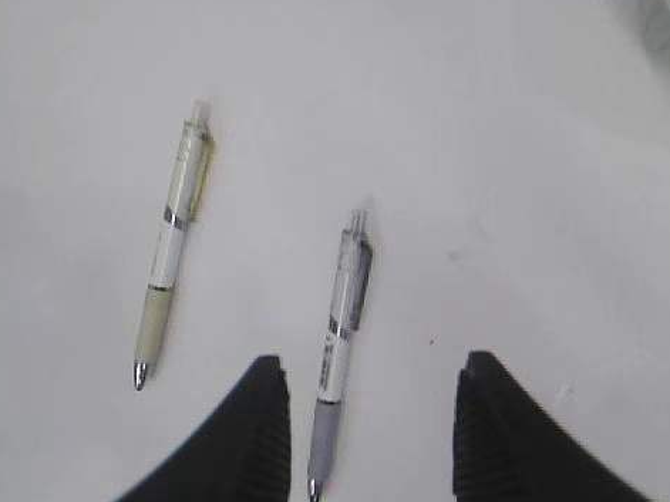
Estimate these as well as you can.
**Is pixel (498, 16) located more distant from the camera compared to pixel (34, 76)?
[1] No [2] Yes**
1

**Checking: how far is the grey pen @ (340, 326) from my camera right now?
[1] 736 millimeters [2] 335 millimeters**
2

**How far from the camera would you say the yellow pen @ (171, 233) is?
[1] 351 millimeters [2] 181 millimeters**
1

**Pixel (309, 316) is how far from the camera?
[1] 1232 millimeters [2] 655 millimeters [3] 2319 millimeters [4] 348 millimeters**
4

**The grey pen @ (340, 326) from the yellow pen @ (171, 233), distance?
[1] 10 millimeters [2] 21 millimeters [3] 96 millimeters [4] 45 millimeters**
3

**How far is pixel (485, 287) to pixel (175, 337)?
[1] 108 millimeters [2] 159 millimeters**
2

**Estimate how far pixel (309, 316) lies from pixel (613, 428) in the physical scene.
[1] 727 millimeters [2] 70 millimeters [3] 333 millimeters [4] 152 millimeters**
4

